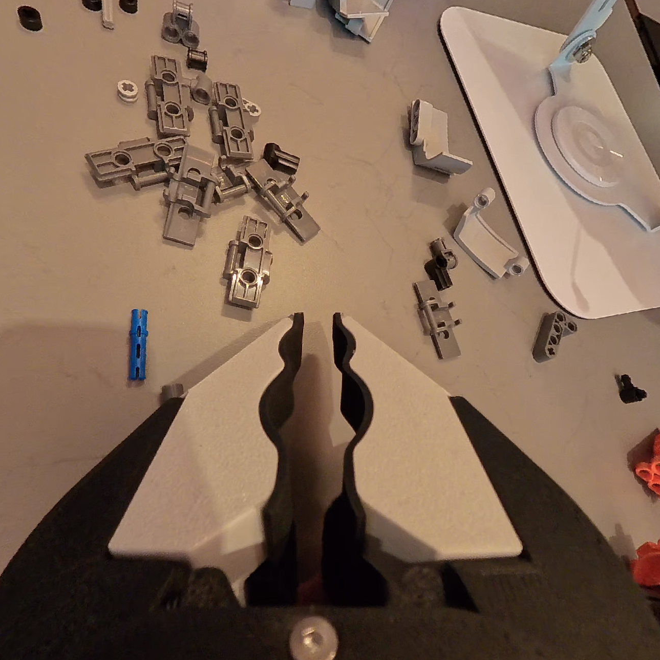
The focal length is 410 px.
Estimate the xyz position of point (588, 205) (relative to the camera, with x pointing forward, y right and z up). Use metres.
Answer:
(0.275, 0.165, 0.078)

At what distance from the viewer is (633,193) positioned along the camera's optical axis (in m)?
0.294

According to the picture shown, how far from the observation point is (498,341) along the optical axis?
206 millimetres

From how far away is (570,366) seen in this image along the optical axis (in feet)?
0.723

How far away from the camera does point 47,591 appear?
54 millimetres

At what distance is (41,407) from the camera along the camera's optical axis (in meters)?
0.121

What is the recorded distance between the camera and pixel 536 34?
1.076 feet

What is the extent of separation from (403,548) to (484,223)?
0.660ft

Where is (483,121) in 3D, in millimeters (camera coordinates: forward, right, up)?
(262, 92, 124)

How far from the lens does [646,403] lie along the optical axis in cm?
23.4

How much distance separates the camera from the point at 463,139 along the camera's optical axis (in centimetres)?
25.3

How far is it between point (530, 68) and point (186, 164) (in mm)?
270

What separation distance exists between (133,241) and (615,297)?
26.2 centimetres

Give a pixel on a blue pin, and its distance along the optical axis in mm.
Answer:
(138, 344), 135 mm

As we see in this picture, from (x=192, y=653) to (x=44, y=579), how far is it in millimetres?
27
